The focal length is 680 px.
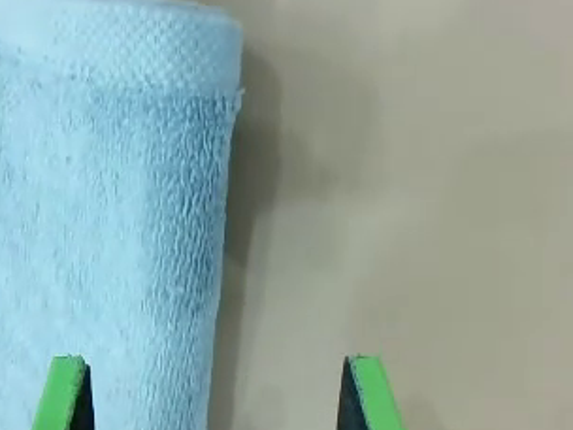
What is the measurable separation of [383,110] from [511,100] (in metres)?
0.035

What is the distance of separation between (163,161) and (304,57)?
0.164ft

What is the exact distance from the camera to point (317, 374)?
0.208 m

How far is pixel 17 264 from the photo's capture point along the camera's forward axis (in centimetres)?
21.0

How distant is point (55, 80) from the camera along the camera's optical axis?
17.8cm

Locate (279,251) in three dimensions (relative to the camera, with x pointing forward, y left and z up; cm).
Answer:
(20.2, 0.2, -1.1)

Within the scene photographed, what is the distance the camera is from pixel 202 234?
0.180m

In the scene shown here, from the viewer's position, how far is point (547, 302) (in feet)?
0.609

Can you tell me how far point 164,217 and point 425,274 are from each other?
0.075 meters

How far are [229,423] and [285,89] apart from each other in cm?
11.1

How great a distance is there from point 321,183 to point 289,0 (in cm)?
5.2

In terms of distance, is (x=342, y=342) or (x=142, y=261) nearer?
(x=142, y=261)

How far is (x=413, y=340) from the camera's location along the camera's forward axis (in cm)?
19.8

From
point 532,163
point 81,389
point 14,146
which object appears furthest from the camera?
point 14,146

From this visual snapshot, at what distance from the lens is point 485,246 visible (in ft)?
0.613

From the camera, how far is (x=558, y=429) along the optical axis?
193mm

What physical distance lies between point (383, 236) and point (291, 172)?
32mm

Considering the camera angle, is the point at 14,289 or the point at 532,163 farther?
the point at 14,289

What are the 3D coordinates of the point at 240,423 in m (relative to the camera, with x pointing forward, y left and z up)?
(0.220, 0.014, -0.069)

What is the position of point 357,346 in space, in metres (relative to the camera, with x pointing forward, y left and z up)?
(0.203, -0.022, -0.039)

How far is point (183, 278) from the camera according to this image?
18.3 cm

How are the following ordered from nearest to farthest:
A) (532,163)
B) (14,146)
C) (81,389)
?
1. (81,389)
2. (532,163)
3. (14,146)

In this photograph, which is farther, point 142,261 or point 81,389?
point 142,261
